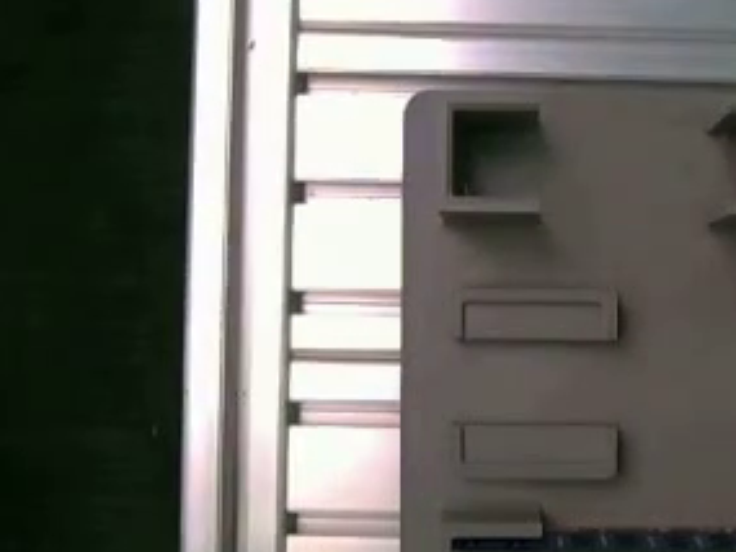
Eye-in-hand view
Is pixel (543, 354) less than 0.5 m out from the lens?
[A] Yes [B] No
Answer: [A] Yes
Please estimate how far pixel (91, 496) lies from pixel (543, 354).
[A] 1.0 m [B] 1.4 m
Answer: [A] 1.0 m
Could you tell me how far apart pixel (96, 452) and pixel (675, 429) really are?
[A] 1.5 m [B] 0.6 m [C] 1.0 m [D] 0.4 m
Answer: [C] 1.0 m
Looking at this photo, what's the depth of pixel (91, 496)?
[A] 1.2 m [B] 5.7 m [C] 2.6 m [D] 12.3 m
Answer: [A] 1.2 m
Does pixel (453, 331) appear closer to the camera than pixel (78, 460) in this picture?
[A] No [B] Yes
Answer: [B] Yes
